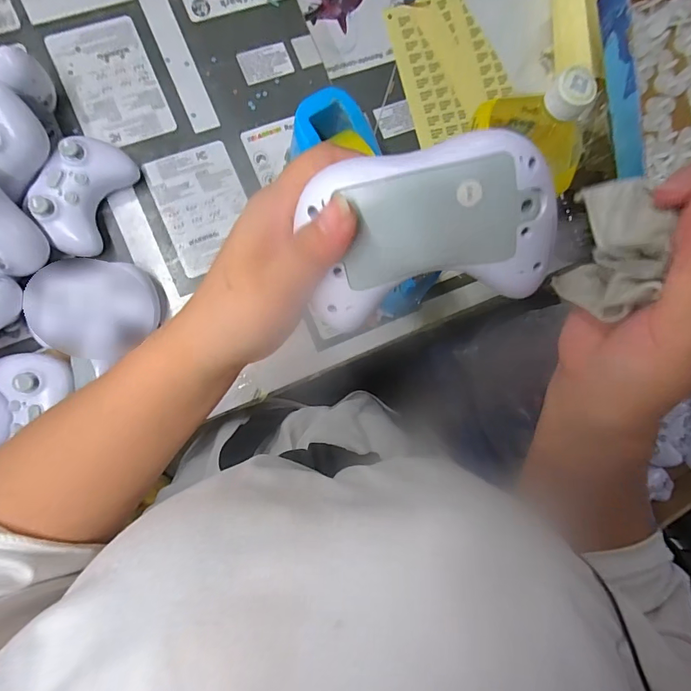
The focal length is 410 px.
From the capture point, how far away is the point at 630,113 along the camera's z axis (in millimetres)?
362

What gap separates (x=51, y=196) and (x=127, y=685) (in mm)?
415

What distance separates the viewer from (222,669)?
0.413 feet

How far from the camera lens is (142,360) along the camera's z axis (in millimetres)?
198

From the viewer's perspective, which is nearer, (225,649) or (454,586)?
(225,649)

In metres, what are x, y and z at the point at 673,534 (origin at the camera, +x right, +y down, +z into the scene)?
(0.593, 0.342, 0.713)

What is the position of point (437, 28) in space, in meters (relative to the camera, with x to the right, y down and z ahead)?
(0.112, -0.378, 0.495)

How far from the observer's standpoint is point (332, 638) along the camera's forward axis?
0.137 metres

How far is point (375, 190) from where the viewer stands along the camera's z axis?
0.511 ft

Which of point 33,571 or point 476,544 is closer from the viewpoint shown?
point 476,544

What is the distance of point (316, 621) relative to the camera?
14.0 centimetres

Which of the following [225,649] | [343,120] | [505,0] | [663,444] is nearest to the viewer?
[225,649]

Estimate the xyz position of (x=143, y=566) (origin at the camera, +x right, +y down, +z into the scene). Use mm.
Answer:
(-71, 79, 150)

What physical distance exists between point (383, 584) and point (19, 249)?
42.3 cm

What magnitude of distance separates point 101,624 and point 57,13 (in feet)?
1.958

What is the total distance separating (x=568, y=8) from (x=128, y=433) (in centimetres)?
61.0

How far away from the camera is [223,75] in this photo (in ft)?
1.530

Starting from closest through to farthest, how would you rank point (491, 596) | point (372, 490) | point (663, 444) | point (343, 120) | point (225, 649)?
1. point (225, 649)
2. point (491, 596)
3. point (372, 490)
4. point (343, 120)
5. point (663, 444)

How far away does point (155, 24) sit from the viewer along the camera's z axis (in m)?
0.465

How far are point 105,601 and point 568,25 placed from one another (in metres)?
0.645

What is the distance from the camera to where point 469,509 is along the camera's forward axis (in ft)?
0.587

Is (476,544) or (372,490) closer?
(476,544)

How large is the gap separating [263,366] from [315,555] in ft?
0.994
